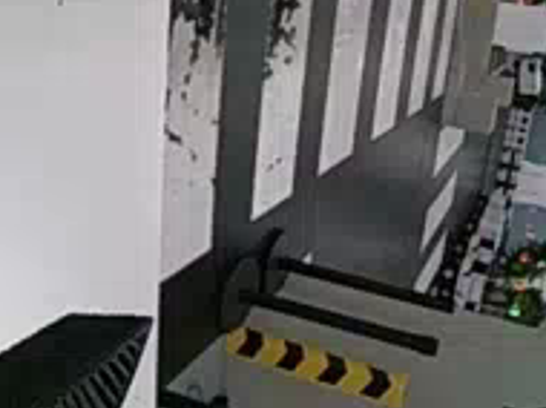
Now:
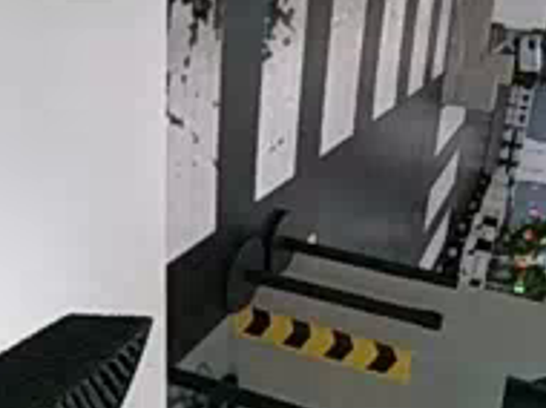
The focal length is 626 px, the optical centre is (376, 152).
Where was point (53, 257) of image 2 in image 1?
[41, 287]
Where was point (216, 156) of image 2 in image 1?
[214, 174]
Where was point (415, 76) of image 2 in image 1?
[415, 97]
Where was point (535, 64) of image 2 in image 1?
[535, 87]
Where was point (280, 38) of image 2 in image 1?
[281, 57]
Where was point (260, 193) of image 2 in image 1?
[256, 212]
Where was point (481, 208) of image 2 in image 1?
[478, 230]
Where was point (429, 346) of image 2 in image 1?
[424, 372]
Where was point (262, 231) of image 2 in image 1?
[258, 250]
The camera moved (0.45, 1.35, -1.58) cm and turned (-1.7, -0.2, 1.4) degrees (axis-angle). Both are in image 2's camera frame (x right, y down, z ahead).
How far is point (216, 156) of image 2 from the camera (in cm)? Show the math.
In image 1: (214, 174)
Lens distortion: small
Corrected for the turn = (214, 174) rotated by (1.7, 0.2, -1.4) degrees = (217, 159)
Shift in y = 159 − 156 = 3 px, too small to triangulate
Estimated depth ≈ 232.3 cm
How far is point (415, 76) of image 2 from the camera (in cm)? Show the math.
In image 1: (415, 97)
Lens distortion: small
Corrected for the turn = (415, 97) rotated by (1.7, 0.2, -1.4) degrees = (416, 77)
Shift in x = 416 − 415 = 1 px, too small to triangulate
Estimated depth ≈ 524.3 cm
